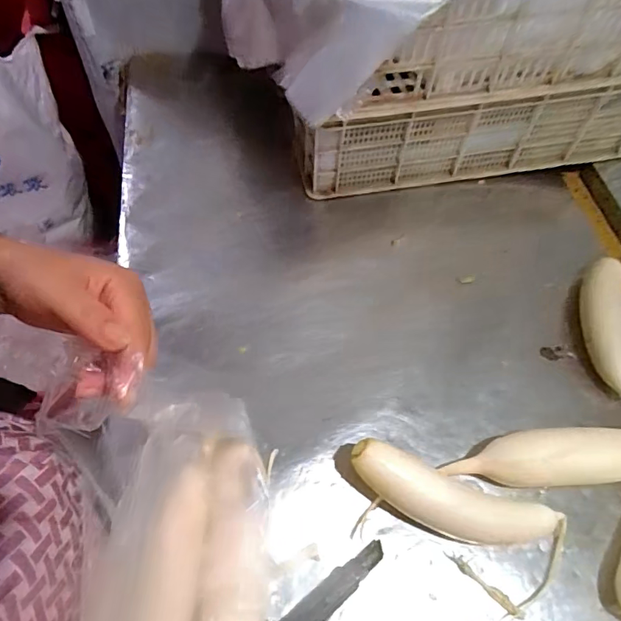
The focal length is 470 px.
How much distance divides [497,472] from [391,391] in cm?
15.5

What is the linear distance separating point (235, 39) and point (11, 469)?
580 millimetres

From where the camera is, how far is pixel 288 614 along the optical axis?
1.543 feet

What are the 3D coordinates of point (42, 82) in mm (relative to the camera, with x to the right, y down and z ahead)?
(-600, -508, 1062)

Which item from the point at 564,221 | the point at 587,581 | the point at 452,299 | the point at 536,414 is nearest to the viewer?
the point at 587,581

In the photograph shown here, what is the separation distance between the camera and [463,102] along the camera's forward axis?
684 millimetres

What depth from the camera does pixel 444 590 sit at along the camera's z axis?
1.655 ft

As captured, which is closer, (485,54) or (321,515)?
(321,515)

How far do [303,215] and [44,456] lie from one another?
522mm

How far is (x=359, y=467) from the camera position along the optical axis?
514 mm

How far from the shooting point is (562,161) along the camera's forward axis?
0.839 meters

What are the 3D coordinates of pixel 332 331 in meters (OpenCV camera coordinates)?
(0.030, 0.030, 0.658)

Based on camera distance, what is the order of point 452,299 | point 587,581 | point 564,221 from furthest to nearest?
point 564,221
point 452,299
point 587,581

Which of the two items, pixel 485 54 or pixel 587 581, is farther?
pixel 485 54

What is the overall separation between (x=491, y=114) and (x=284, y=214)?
337 millimetres

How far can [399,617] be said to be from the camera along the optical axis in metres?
0.486

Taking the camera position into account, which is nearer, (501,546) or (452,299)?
(501,546)

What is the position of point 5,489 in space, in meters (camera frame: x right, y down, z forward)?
(-0.202, 0.119, 0.302)

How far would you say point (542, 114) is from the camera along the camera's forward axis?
2.444 feet

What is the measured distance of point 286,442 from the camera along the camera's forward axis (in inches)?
22.10

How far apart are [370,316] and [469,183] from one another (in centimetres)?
32.2

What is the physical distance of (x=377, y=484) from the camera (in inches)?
20.23

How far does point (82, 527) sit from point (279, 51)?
1.941 feet
